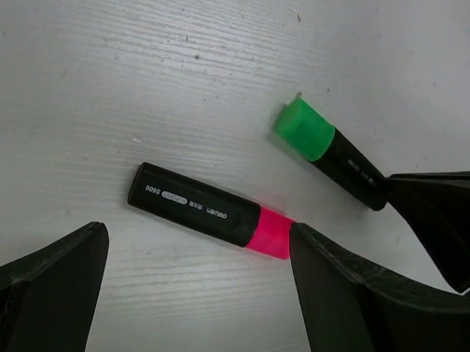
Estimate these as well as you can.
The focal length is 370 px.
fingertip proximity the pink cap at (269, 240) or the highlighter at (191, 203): the highlighter
